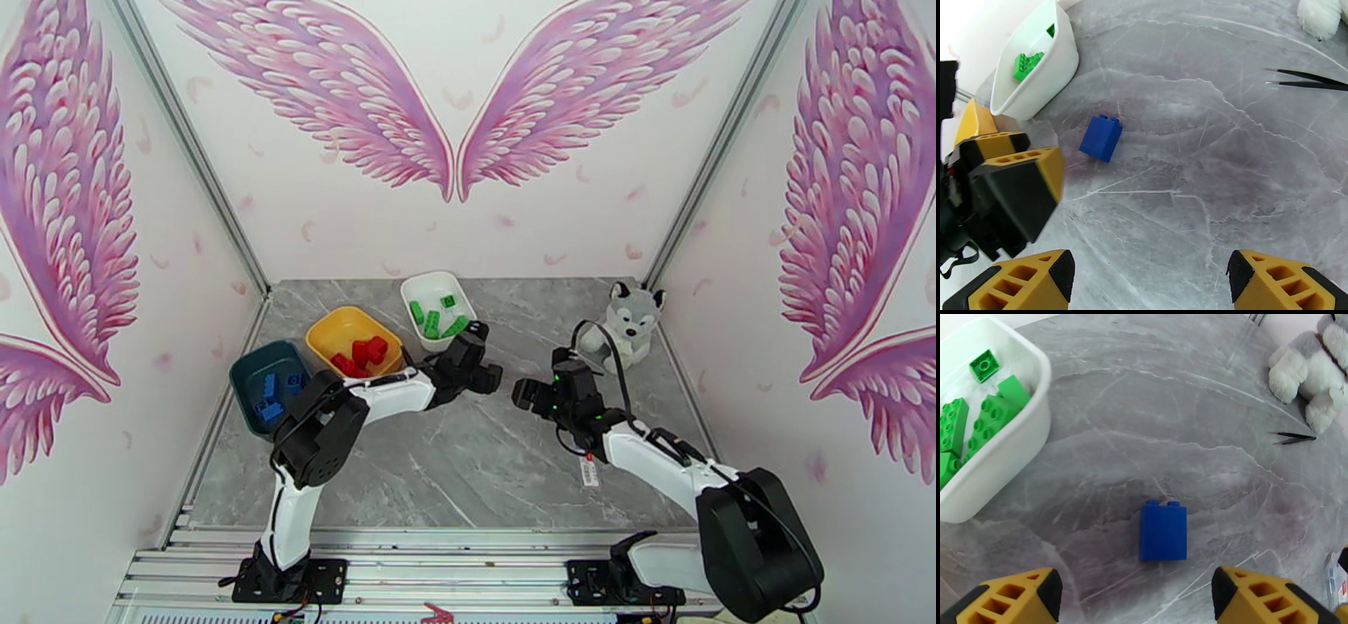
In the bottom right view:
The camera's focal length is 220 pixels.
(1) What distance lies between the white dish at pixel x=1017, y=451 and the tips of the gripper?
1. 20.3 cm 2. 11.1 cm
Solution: 2.
